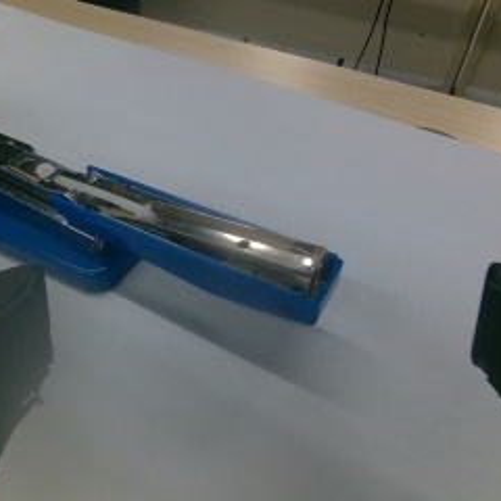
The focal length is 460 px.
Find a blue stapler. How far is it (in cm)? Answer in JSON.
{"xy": [76, 222], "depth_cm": 18.1}
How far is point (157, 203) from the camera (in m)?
0.175
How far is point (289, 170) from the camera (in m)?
0.245
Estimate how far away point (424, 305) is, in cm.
18.0
